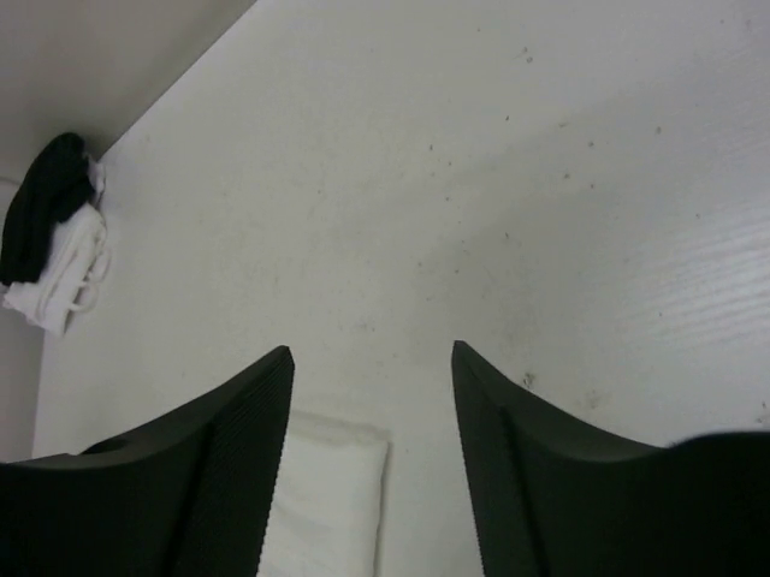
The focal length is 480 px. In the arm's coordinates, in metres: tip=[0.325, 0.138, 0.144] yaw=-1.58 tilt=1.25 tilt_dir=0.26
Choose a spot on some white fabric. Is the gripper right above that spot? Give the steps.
White fabric: at (325, 513)
Spot straight below the gripper: (530, 381)
Gap right in the image ≈ -0.146 m
Gap up in the image ≈ -0.076 m
Image right, in the arm's axes = (cos(yaw), sin(yaw)) = (cos(-1.58), sin(-1.58)) = (-0.009, -1.000)
Image up, in the arm's axes = (-sin(yaw), cos(yaw)) = (1.000, -0.009)
Move = gap right × image right + gap up × image up = -0.146 × (-0.009, -1.000) + (-0.076) × (1.000, -0.009) = (-0.075, 0.147) m
New position = tip + move = (0.325, 0.138) + (-0.075, 0.147) = (0.250, 0.285) m
Length of the move = √((-0.075)² + 0.147²) = 0.165 m
Lined up (within 0.02 m)? 0.165 ≥ 0.02, so no
